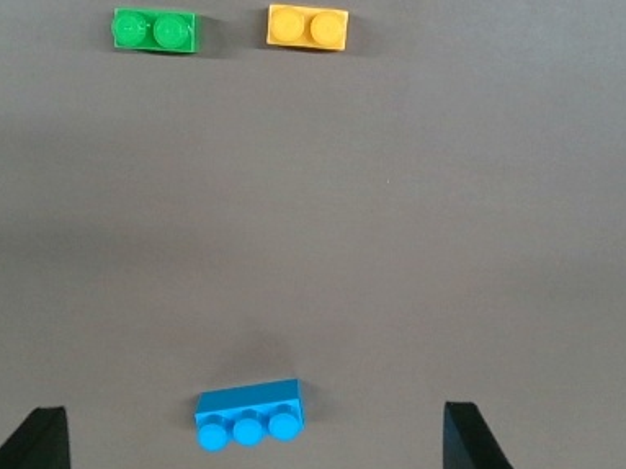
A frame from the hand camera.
Suppose I rotate this shot 90° clockwise to make it portrait. Will the block located at [249, 414] sit higher or lower in the frame than the green brick located at [139, 30]? Lower
If you covered the half of the photo that does show the green brick located at [139, 30], which half would stay visible, right or left? Right
